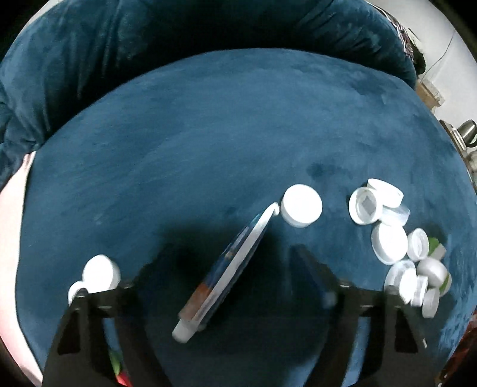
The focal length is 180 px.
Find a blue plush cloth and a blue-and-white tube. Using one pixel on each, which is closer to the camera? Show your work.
Blue plush cloth: pixel (208, 134), depth ≈ 17.2 cm
Blue-and-white tube: pixel (229, 262), depth ≈ 10.2 cm
Depths: 10.2 < 17.2
Answer: blue-and-white tube
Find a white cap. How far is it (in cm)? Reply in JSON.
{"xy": [303, 208], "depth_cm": 12.8}
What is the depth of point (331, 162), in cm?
16.3
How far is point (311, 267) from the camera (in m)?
0.080
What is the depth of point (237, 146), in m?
0.166
